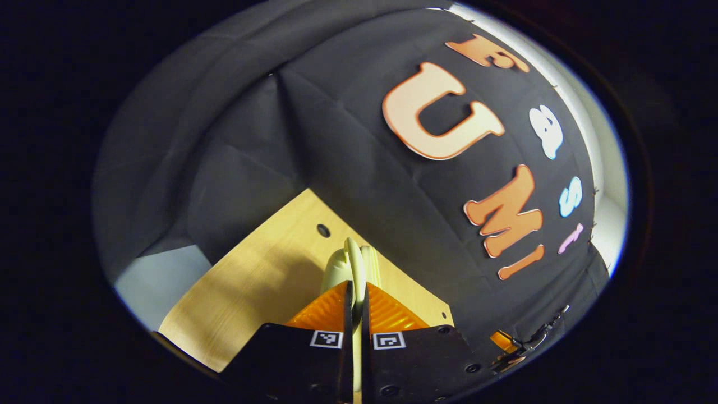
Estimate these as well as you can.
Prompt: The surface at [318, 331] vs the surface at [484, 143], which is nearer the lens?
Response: Should be the surface at [318, 331].

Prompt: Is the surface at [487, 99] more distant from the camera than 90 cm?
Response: no

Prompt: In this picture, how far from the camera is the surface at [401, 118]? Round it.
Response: Roughly 48 cm.

